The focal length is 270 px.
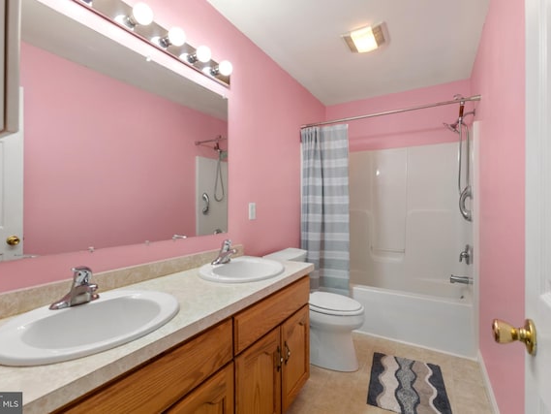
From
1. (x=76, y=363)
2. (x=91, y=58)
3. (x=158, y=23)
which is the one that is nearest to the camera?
(x=76, y=363)

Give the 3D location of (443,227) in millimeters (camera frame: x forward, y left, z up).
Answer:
(2752, -1689, -205)

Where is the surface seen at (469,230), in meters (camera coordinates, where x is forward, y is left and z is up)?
(2.36, -1.66, -0.20)

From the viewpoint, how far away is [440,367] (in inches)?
75.6

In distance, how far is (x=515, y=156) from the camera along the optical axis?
1.17 metres

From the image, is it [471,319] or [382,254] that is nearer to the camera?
[471,319]

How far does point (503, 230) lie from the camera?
1357mm

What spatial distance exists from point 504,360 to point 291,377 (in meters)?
1.04

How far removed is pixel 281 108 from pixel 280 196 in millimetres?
770

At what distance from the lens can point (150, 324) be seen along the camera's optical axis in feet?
2.37

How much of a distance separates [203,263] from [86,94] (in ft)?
3.20

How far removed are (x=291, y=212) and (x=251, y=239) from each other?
27.3 inches

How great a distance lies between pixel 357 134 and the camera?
314 cm

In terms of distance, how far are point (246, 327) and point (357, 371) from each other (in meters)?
1.26

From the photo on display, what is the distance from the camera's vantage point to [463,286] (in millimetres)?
2501

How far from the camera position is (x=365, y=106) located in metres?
3.07

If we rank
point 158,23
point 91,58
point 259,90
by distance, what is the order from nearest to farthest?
point 91,58
point 158,23
point 259,90

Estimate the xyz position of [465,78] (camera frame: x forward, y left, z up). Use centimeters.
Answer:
(260, -179, 122)

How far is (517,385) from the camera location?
45.8 inches

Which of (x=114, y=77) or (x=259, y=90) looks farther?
(x=259, y=90)

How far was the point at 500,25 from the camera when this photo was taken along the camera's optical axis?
1.40 metres

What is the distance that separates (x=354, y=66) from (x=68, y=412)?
2679mm

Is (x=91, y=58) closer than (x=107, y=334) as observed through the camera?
No
